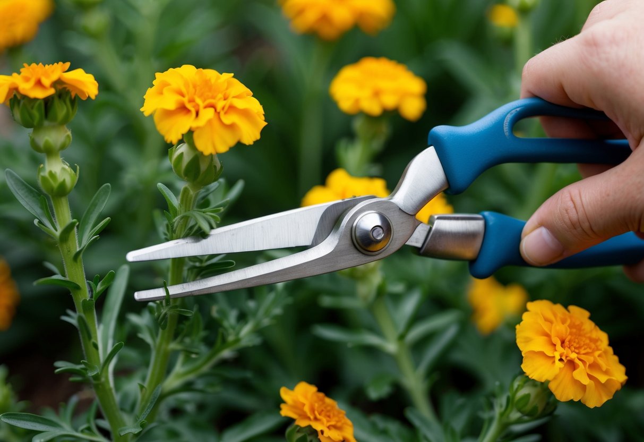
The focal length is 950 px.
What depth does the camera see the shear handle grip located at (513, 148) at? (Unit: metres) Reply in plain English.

The distance from the camera to the shear handle grip located at (513, 148) is 0.405 m.

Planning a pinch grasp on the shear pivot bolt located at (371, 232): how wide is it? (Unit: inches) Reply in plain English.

The span of the shear pivot bolt located at (371, 232) from edge to edge is 0.6 in.

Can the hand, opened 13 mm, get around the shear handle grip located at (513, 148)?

No

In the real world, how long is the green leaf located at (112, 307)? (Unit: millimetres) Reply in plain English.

The true length of the green leaf located at (112, 307), not its pixel size, is 42 mm.

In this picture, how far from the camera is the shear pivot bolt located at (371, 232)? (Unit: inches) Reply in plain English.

In this image, the depth of the shear pivot bolt located at (371, 232) is roughly 15.4 in.

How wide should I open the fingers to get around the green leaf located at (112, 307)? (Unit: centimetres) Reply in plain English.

The green leaf located at (112, 307) has a width of 0.8 cm.

